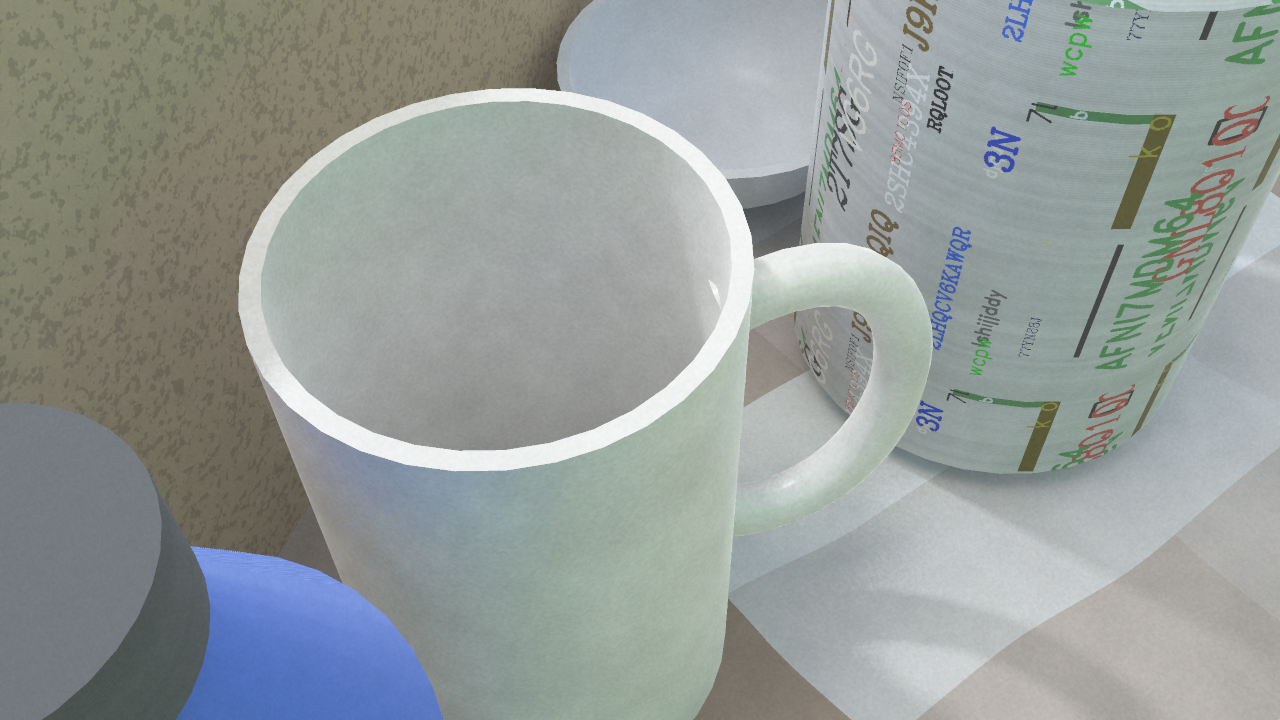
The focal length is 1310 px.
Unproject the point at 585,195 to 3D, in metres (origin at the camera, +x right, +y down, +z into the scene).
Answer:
(-0.009, -0.027, 0.214)

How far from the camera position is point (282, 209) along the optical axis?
0.613ft

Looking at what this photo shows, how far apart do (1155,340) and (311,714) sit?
18.9 centimetres

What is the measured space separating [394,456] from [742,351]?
50mm

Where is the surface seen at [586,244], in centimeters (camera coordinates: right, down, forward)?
(-0.9, -2.0, 22.3)

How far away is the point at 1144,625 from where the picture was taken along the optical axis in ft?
0.867

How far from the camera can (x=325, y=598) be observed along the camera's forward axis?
0.136 m

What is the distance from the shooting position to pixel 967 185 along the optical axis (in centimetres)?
22.2

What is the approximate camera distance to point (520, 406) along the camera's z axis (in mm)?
262

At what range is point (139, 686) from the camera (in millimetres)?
94

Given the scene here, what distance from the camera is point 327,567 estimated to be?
0.903 ft

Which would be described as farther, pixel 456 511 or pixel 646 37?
pixel 646 37

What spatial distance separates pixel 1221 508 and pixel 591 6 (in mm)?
196

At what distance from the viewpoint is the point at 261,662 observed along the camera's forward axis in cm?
11.5

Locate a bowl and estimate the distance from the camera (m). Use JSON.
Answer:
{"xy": [710, 79], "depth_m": 0.363}

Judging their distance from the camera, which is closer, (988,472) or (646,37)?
(988,472)

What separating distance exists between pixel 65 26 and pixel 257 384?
8.9cm

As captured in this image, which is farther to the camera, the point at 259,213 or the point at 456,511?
the point at 259,213
